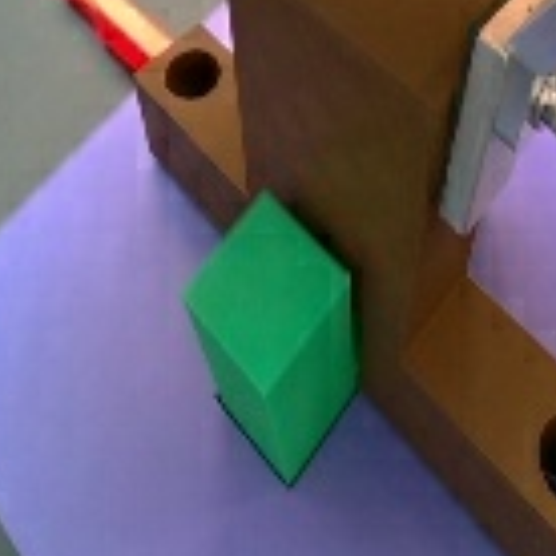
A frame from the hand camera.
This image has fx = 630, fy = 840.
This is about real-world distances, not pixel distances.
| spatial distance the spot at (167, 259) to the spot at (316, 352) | 0.085 m |
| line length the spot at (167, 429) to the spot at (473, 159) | 0.121 m |
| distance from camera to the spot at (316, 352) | 0.159 m |
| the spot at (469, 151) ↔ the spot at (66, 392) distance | 0.146 m |
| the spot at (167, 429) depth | 0.203 m |
